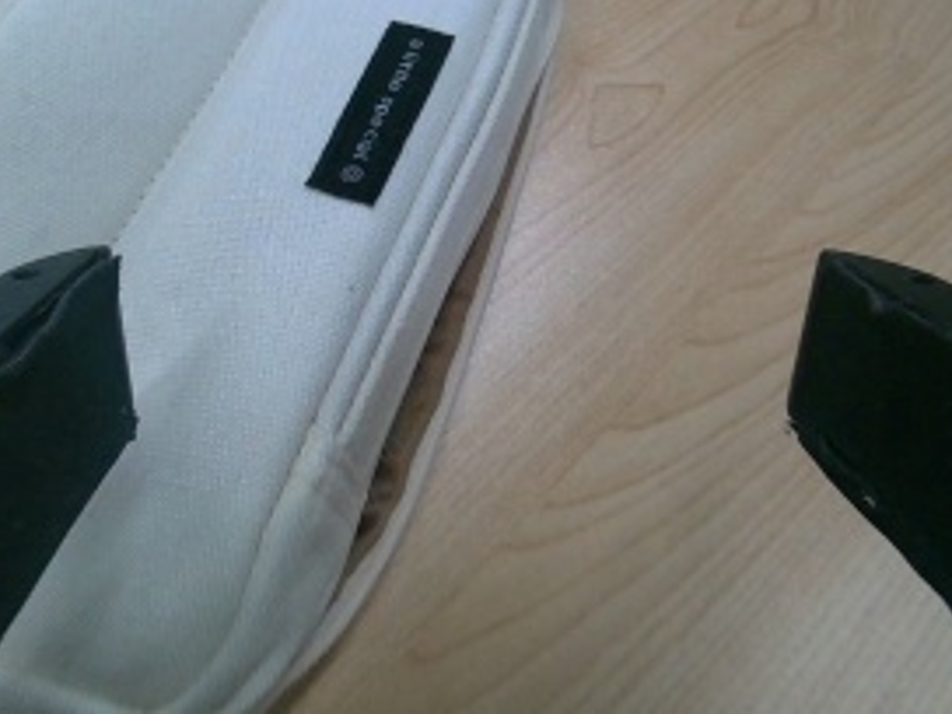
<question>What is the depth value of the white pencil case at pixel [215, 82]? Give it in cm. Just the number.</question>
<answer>13.9</answer>
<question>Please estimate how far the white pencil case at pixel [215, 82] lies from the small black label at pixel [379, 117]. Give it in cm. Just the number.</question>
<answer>3.2</answer>
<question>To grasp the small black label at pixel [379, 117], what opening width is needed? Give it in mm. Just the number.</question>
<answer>12</answer>
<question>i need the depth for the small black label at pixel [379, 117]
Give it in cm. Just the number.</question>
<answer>13.2</answer>
